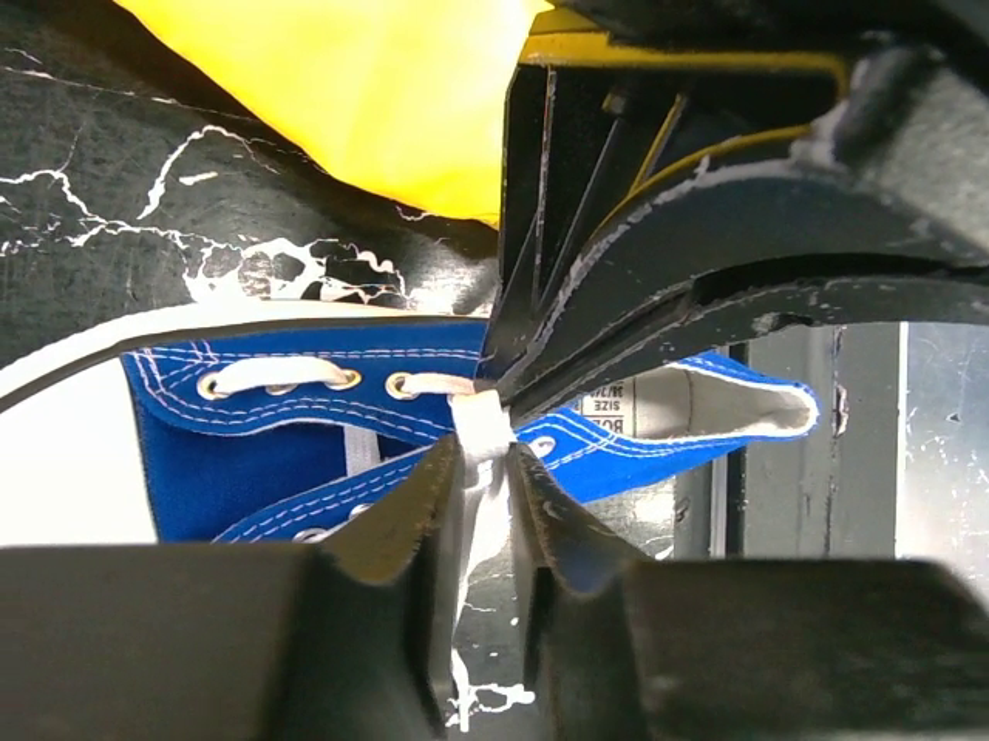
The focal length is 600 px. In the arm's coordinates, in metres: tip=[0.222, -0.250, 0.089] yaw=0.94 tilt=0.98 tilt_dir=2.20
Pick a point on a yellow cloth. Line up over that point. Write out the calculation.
Yellow cloth: pixel (390, 88)
Spot straight below the gripper: (488, 454)
Error right in the picture ≈ -0.015 m
Error up in the picture ≈ 0.113 m
Picture right, in the arm's axes = (cos(yaw), sin(yaw)) = (cos(0.94), sin(0.94)) = (0.590, 0.808)
Picture up, in the arm's axes = (-sin(yaw), cos(yaw)) = (-0.808, 0.590)
Move = error right × picture right + error up × picture up = -0.015 × (0.590, 0.808) + 0.113 × (-0.808, 0.590) = (-0.100, 0.055) m
New position = tip + move = (0.222, -0.250) + (-0.100, 0.055) = (0.122, -0.195) m
Length of the move = √((-0.100)² + 0.055²) = 0.114 m
Lined up already (within 0.02 m)? 0.114 ≥ 0.02, so no
